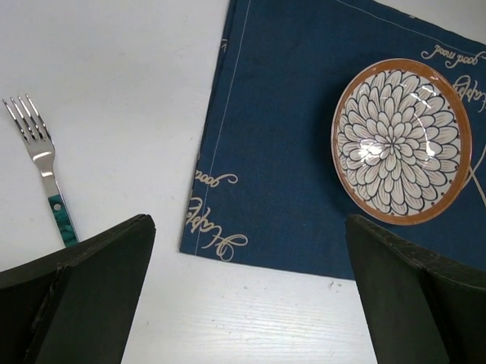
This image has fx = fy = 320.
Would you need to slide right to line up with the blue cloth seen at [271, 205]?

Yes.

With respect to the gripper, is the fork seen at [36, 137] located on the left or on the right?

left

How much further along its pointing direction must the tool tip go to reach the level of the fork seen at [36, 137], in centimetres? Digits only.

15.7

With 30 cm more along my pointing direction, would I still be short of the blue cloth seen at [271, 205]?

No.

